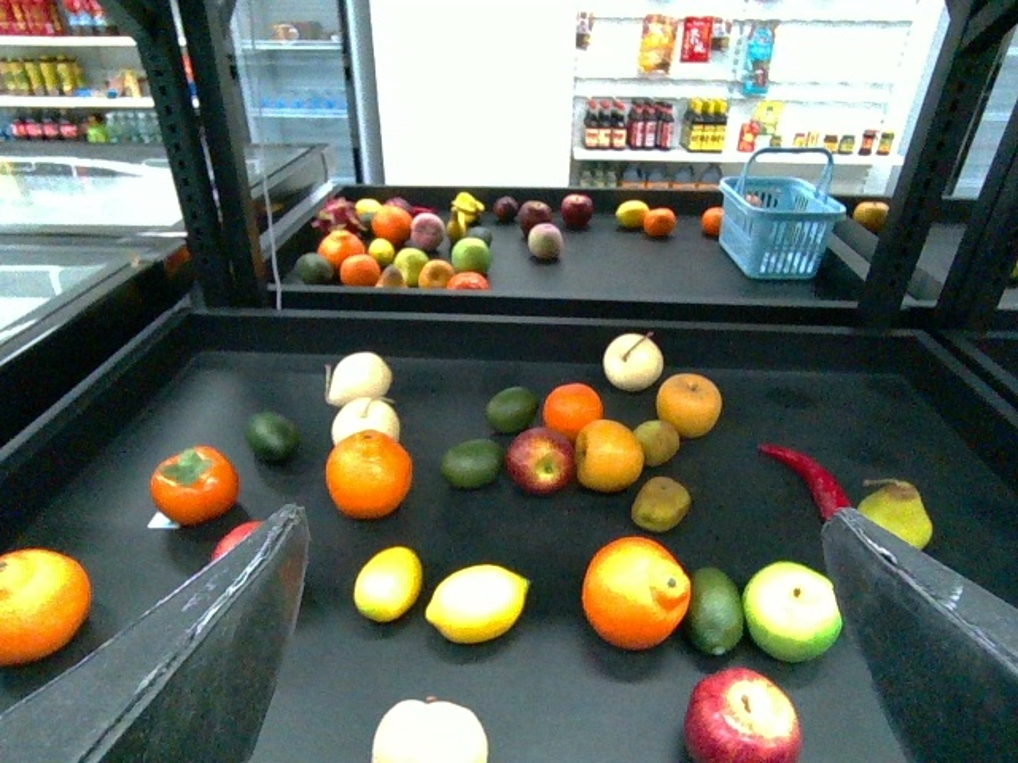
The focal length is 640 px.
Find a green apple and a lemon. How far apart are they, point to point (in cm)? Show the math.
Green apple: at (792, 619), depth ≈ 55.7 cm
Lemon: at (474, 604), depth ≈ 57.2 cm
Offset across the image ≈ 28.2 cm
Depth offset = 57.2 - 55.7 = 1.5 cm
Distance = sqrt(offset across the image^2 + depth offset^2) = sqrt(28.2^2 + 1.5^2) = 28.2 cm
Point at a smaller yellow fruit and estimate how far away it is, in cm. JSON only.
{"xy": [630, 213], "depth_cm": 178.1}
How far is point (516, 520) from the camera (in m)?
0.73
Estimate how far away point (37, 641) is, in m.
0.54
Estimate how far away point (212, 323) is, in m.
1.06
